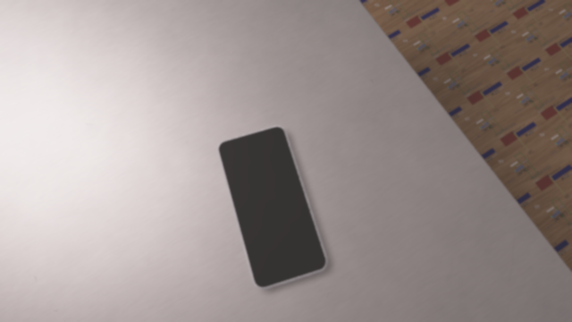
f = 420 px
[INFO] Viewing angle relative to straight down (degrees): 16
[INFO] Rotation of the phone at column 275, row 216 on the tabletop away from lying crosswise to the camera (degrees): 73
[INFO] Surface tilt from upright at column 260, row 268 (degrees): 90
